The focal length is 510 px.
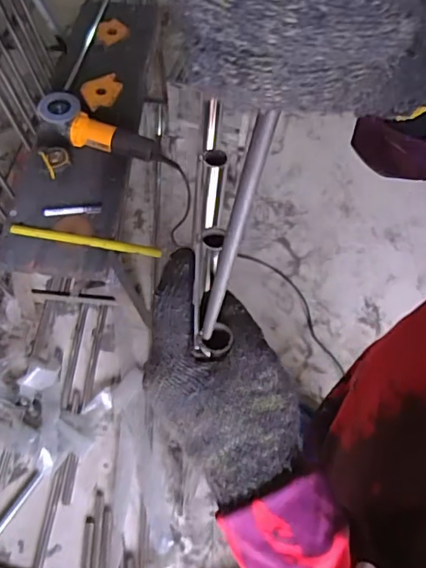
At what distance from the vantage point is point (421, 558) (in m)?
0.268

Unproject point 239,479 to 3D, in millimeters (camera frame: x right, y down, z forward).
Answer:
(13, 105, 293)

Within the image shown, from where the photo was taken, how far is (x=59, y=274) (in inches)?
41.36

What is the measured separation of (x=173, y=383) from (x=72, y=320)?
1.171 metres

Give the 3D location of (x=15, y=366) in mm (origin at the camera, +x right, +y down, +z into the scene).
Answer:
(-515, 208, 1310)

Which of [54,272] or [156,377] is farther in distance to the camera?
[54,272]

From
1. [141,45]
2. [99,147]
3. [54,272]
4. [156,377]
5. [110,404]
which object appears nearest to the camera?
[156,377]

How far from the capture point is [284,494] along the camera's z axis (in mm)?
286

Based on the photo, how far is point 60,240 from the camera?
106.9 centimetres

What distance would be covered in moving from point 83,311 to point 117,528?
0.550 m

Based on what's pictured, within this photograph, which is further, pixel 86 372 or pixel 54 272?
pixel 86 372

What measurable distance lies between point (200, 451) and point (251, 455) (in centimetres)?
3.0

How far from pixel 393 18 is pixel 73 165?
1.128m

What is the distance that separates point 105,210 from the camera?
1.118 metres

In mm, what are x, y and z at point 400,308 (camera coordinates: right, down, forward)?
(505, 58, 1458)

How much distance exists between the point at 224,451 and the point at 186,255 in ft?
0.400

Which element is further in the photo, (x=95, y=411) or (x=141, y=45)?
(x=141, y=45)

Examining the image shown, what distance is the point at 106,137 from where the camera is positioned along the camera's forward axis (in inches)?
45.28

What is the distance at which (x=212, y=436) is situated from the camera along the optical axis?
29.6cm

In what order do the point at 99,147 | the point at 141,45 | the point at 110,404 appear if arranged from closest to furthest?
the point at 99,147 → the point at 110,404 → the point at 141,45

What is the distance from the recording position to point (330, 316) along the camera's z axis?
144.4cm

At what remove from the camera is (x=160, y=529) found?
116.5cm

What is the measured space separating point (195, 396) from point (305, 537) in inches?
3.49
